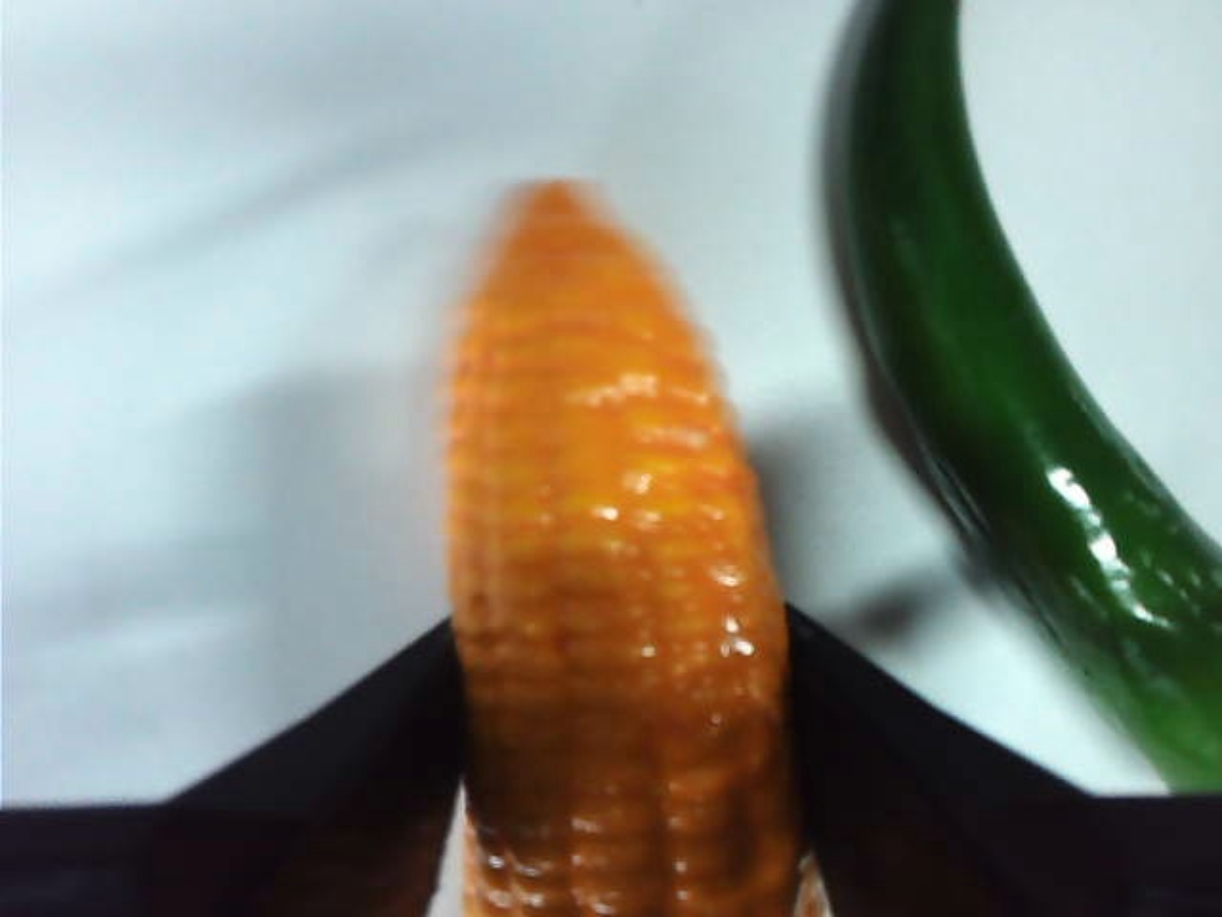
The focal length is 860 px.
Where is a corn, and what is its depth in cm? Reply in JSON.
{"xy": [611, 574], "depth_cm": 9.7}
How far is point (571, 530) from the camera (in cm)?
9.9
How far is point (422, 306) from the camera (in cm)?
13.9
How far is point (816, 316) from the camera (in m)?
0.14
